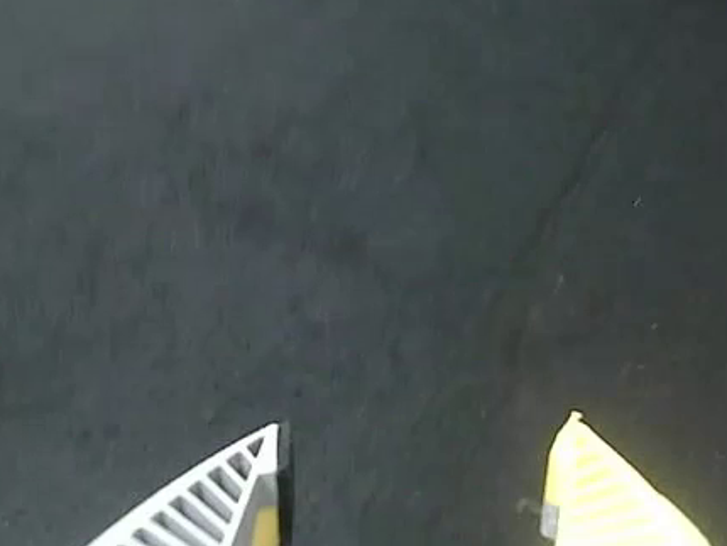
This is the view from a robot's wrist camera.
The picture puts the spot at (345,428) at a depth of 21.9 cm.
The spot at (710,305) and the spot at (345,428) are 12.6 cm apart.
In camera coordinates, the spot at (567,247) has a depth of 26.0 cm.
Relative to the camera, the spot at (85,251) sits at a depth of 24.2 cm.
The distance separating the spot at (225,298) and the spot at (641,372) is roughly 13.0 cm.
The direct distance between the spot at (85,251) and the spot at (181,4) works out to 11.9 cm.
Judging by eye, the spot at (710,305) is 25.3 cm from the camera.
